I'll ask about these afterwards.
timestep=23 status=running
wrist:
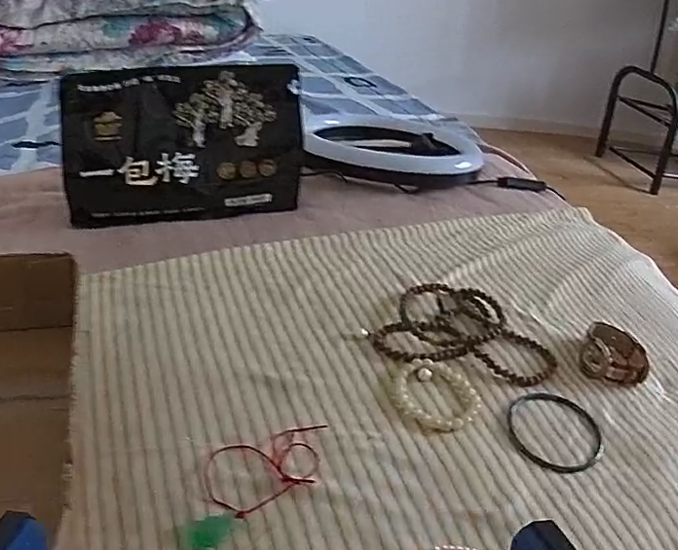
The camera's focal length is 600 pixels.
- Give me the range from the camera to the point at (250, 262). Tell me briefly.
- 20.1 inches, roughly.
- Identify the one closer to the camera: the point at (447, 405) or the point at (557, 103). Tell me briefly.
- The point at (447, 405).
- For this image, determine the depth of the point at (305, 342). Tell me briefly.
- It's about 16.8 inches away.
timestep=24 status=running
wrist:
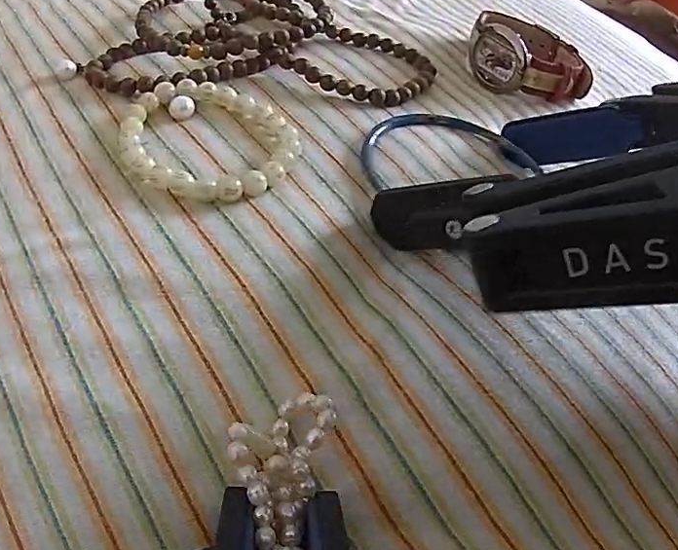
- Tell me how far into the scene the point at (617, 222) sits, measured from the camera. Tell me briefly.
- It's 4.1 inches away.
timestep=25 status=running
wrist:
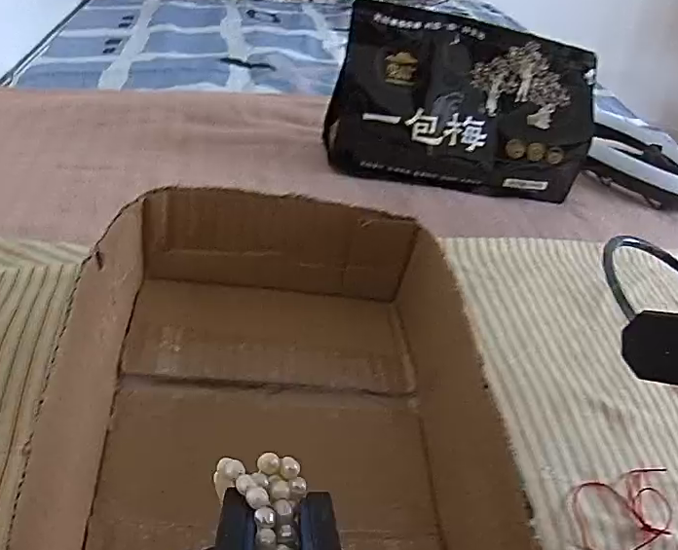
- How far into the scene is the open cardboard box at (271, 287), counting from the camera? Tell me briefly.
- Estimated at 13.9 inches.
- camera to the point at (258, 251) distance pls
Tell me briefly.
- It's 13.5 inches away.
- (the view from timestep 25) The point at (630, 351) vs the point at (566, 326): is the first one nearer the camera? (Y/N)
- Y
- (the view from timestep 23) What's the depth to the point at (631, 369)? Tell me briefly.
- Maybe 16.6 inches.
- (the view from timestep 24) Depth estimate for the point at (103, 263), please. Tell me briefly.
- Somewhere near 5.9 inches.
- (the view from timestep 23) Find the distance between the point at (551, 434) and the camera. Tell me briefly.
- Approximately 14.8 inches.
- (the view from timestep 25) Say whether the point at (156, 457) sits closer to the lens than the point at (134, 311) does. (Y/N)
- Y
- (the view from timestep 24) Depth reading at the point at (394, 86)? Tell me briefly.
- It's roughly 9.4 inches from the lens.
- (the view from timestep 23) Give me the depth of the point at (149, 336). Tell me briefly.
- It's 16.2 inches away.
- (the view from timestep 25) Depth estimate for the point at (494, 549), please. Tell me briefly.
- The depth is 8.1 inches.
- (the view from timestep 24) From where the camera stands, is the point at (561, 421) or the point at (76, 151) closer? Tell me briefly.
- The nearer one is the point at (561, 421).
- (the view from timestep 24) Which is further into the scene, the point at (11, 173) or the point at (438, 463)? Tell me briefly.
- That's the point at (11, 173).
